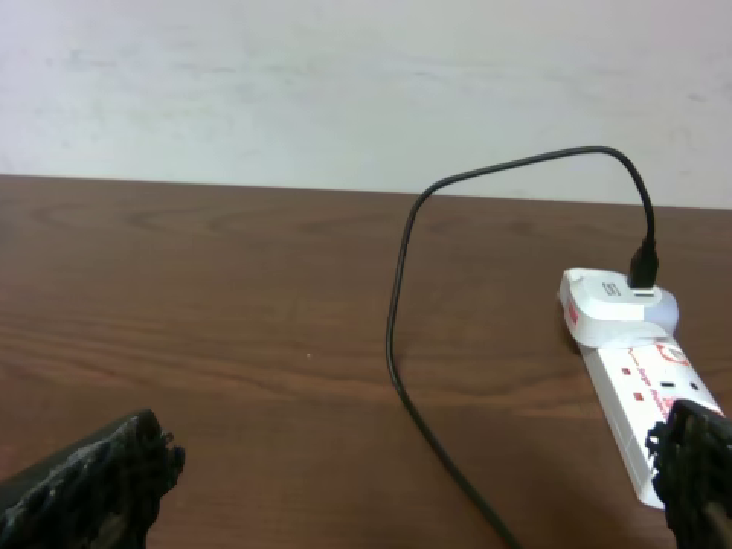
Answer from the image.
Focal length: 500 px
What's the depth of point column 715, row 499 in this frame? Answer in a sentence. As far as I can tell, point column 715, row 499 is 7.4 cm from the camera.
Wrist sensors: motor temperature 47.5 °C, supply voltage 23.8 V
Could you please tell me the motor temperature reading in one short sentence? The motor temperature is 47.5 °C.
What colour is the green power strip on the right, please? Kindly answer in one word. White
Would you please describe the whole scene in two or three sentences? A brown wood-grain surface stands in front of a pale wall. On the right, a white power strip holds a white plug adapter, and a black cable runs from the adapter in a curve down to the bottom of the photo. Two dark, rough-looking gripper fingers show at the lower left and lower right.
Which is more close to camera, point column 409, row 295 or the socket at column 651, row 404? Answer in a sentence. In the depth comparison of point column 409, row 295 and the socket at column 651, row 404, the closer one is the socket at column 651, row 404.
How much farther into the scene does point column 505, row 102 lie than point column 510, row 409? Answer in a sentence. With point column 510, row 409 set to zero depth, point column 505, row 102 sits at 23.9 cm.
How far into the scene is point column 224, row 523, counting from the camera? Answer in a sentence. The camera sees point column 224, row 523 at a depth of 25.1 cm.
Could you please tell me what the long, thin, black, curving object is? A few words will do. A black cable
